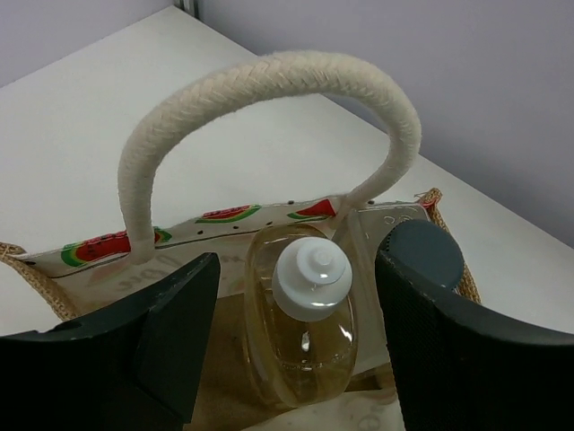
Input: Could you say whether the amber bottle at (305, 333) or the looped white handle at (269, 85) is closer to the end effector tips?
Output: amber bottle
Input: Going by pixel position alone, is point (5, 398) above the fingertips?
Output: no
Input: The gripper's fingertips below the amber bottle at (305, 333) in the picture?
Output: no
